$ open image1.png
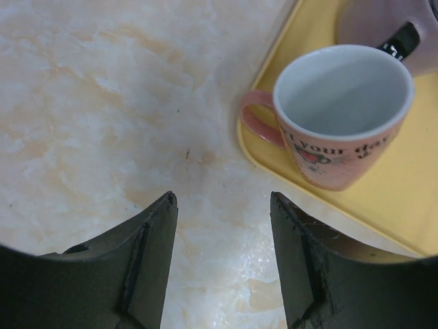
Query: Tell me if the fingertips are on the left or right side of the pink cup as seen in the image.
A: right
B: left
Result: B
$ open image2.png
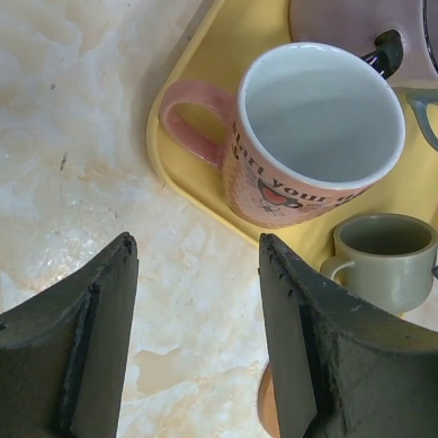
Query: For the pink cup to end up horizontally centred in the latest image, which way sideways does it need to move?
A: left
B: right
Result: A
